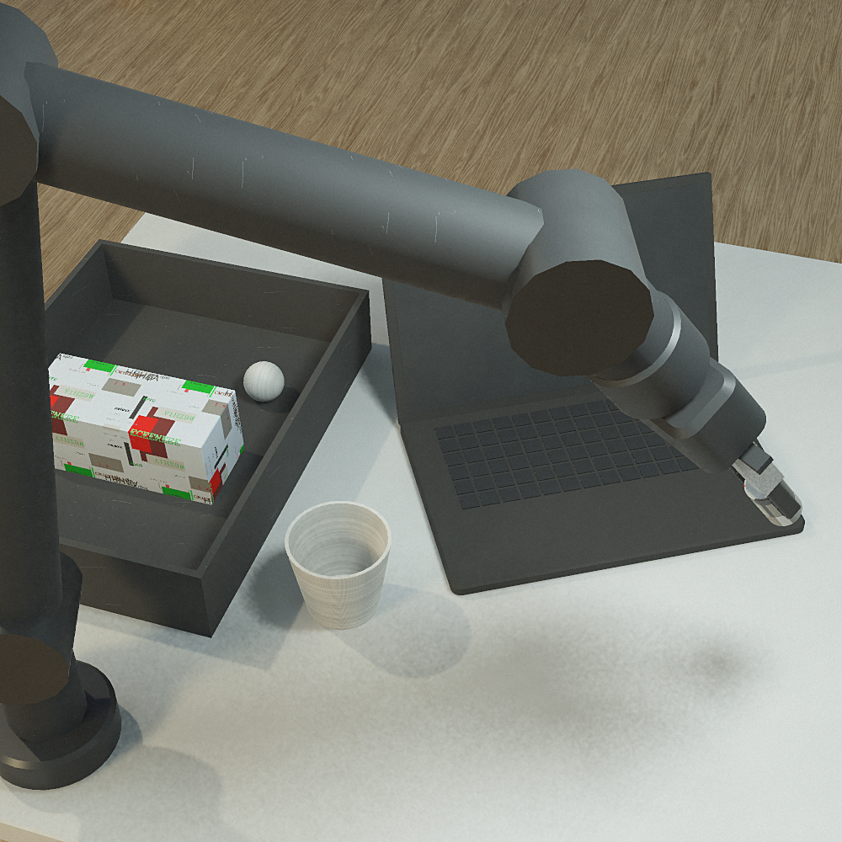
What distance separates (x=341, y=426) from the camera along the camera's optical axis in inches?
55.54

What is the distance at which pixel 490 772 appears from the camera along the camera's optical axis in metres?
1.12

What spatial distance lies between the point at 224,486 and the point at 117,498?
0.322 feet

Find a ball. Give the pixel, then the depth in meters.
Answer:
(263, 381), 1.407 meters

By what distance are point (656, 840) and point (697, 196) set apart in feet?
2.02

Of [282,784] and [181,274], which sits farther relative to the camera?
[181,274]

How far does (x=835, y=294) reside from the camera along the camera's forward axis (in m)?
1.55

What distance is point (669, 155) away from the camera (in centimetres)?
305.5

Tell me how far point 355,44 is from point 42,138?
2.79m

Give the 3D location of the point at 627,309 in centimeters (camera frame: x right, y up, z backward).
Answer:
(11.0, 6.0, -77.5)

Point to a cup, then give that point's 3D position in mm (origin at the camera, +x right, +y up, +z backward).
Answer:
(338, 553), at (-71, -114, -1251)

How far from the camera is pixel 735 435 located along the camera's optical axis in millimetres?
880

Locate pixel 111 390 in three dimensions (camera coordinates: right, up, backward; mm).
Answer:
(-284, 28, -1333)

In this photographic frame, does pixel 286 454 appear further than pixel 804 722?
Yes

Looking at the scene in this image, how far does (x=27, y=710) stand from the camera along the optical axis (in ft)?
3.53

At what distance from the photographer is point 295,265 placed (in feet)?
5.27

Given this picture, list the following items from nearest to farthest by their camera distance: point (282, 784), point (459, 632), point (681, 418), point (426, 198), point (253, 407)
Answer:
point (426, 198), point (681, 418), point (282, 784), point (459, 632), point (253, 407)

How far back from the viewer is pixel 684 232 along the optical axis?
1393mm

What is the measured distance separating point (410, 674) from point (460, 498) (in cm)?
19.4
